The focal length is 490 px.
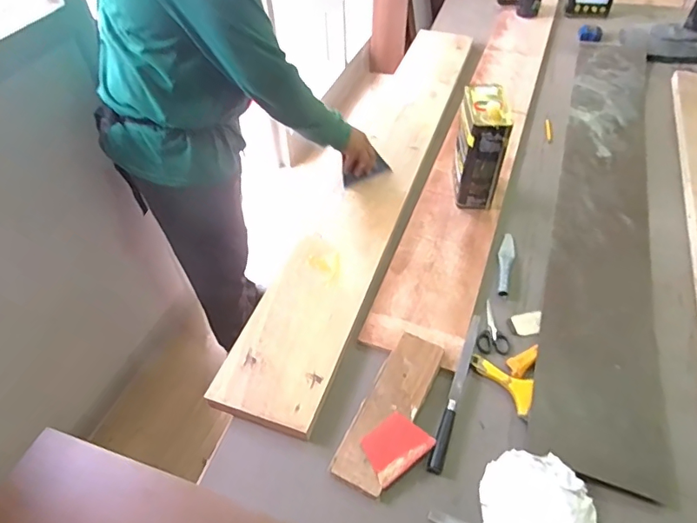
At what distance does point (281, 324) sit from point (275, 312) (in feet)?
0.108

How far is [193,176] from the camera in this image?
1.140 meters

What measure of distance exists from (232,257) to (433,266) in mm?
573

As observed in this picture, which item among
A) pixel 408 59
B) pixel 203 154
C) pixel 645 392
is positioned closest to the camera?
pixel 645 392

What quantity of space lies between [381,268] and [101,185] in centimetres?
85.3

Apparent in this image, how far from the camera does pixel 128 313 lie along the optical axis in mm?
1545

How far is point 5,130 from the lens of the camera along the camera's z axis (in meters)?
1.066

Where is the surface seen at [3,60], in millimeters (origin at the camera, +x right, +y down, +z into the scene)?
(-698, -406, 992)

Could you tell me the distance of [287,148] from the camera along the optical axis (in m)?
2.360

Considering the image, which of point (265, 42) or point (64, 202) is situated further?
point (64, 202)

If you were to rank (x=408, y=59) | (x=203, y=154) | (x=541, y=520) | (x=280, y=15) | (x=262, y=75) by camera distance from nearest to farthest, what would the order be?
(x=541, y=520), (x=262, y=75), (x=203, y=154), (x=408, y=59), (x=280, y=15)

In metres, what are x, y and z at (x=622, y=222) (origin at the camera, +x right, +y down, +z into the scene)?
(0.660, -0.093, 1.183)

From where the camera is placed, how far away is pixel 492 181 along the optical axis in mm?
1145

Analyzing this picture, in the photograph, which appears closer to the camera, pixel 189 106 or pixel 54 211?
pixel 189 106

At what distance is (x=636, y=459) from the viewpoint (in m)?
0.796

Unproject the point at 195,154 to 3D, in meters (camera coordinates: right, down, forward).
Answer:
(-0.345, -0.243, 1.112)

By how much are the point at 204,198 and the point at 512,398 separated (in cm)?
84.1

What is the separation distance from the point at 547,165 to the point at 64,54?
1235 millimetres

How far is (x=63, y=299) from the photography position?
139.4 cm

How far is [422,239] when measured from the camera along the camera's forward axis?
3.786 feet

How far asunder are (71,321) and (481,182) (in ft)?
3.950

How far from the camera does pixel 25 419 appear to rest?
4.501 feet

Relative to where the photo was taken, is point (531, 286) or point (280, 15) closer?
point (531, 286)
